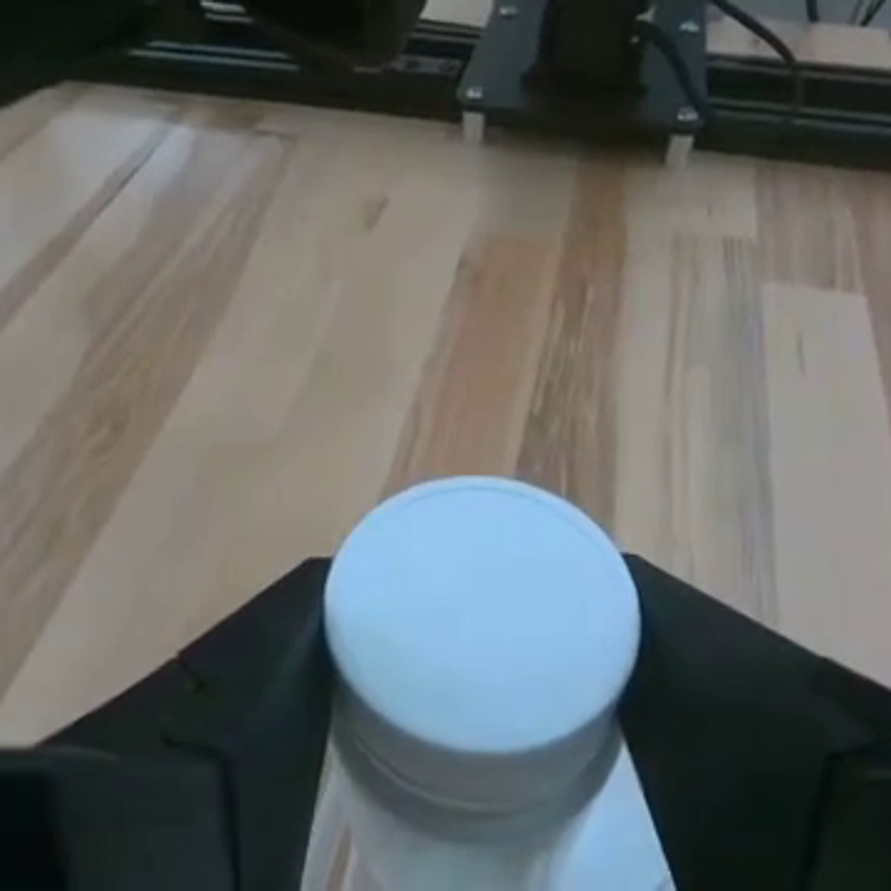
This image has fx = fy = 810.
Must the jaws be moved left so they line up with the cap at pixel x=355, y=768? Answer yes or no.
Yes.
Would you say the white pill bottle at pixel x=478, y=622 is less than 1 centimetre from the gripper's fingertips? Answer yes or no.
No.
